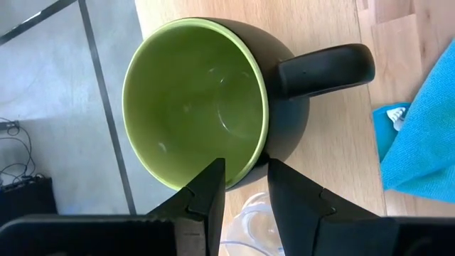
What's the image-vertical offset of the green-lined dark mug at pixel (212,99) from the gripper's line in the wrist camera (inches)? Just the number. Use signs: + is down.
-0.8
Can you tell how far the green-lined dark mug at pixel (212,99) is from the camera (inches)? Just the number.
6.4
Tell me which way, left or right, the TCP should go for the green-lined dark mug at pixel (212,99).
left
